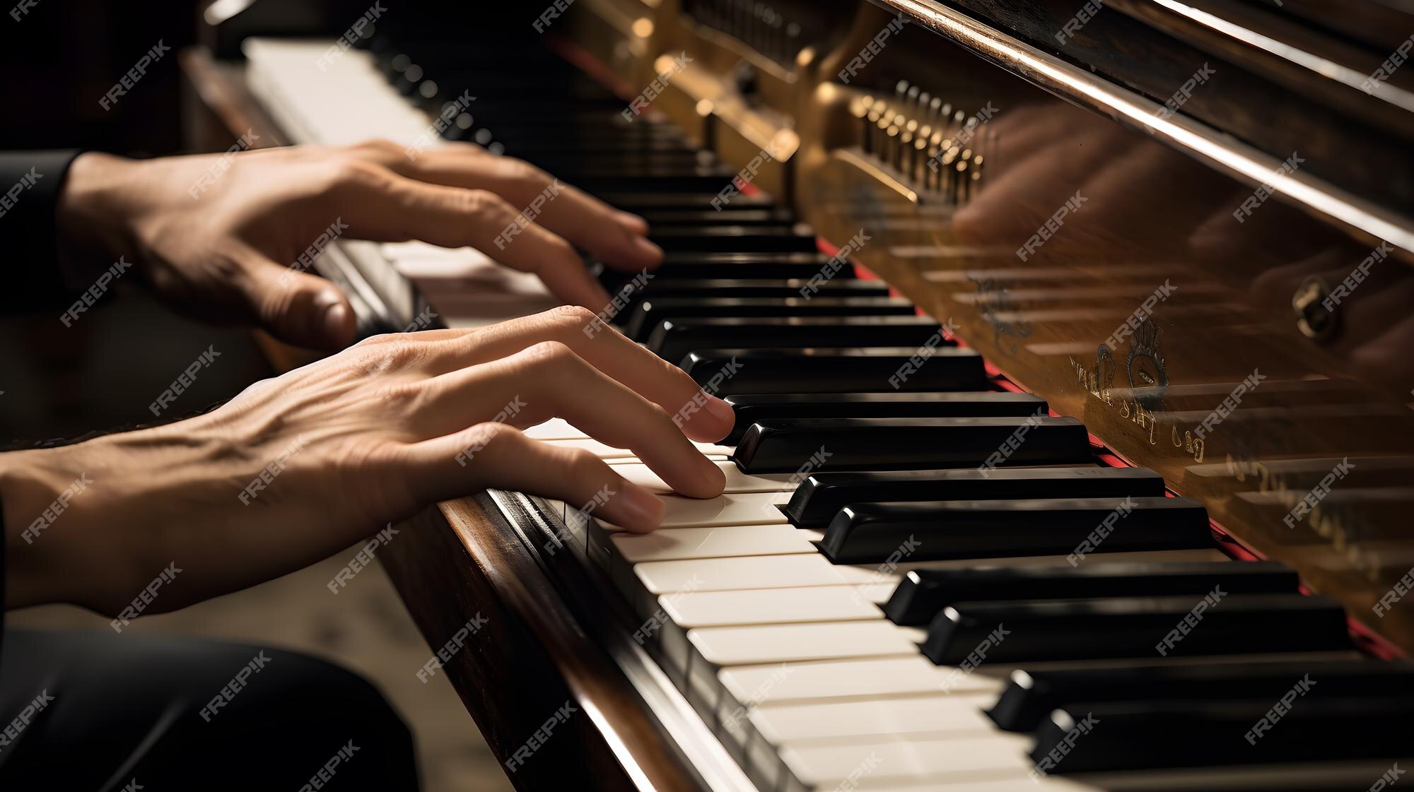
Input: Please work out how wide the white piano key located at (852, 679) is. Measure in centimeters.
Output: Roughly 2.1 centimeters.
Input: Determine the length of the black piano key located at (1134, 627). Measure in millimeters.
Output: That's around 81 millimeters.
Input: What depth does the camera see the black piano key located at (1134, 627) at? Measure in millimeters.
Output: Close to 388 millimeters.
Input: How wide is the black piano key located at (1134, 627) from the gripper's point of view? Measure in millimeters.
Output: 11 millimeters, roughly.
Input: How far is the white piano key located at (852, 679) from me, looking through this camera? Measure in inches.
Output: Approximately 14.9 inches.
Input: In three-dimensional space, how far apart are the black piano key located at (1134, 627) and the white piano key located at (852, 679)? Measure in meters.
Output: About 0.056 meters apart.
